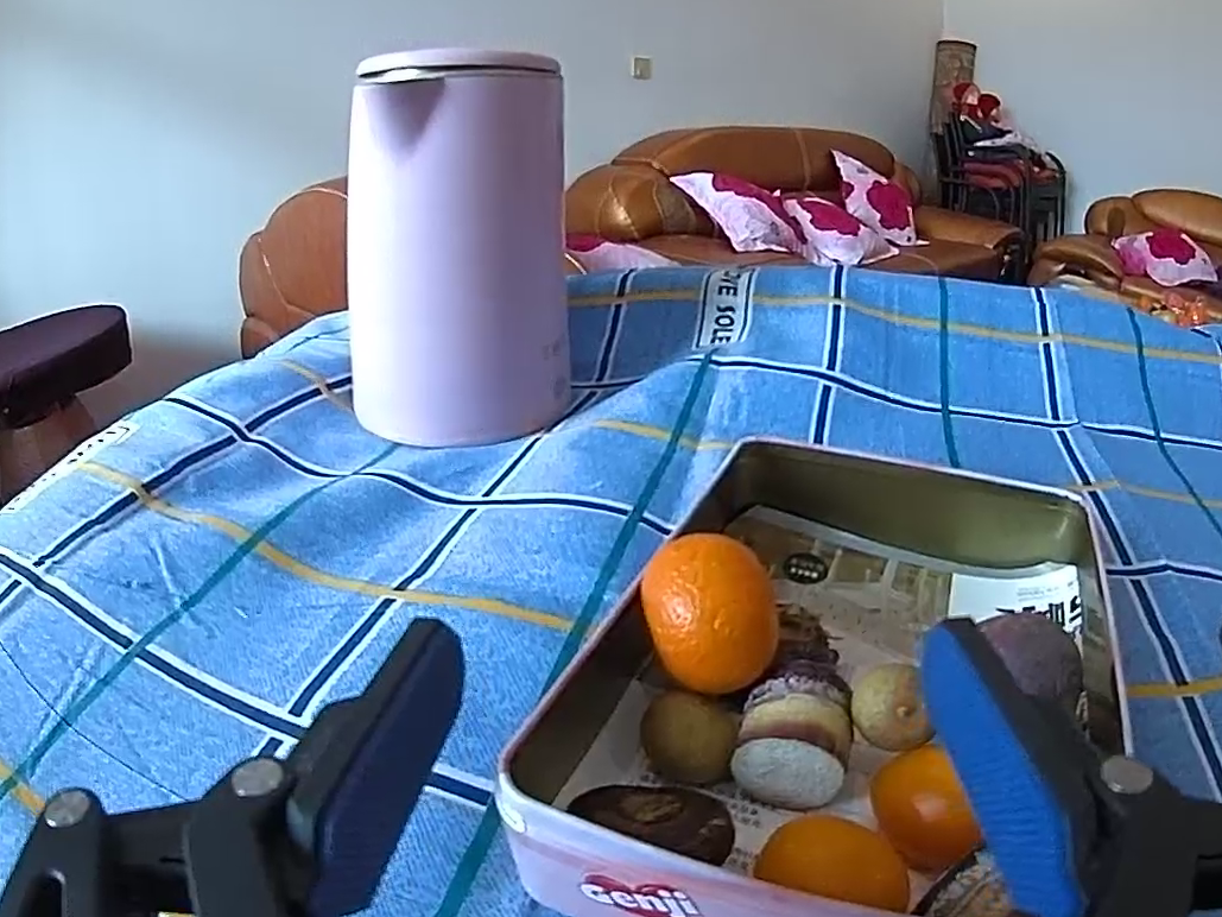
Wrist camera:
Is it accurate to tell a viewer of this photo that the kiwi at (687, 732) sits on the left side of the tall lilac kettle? no
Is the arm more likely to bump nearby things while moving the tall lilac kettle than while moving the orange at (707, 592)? yes
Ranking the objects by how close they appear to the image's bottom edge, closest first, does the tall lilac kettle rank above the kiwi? no
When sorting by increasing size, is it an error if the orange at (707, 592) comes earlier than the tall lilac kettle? no
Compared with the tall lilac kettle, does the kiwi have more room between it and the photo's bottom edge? no
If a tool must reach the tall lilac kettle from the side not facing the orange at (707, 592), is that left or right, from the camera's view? left
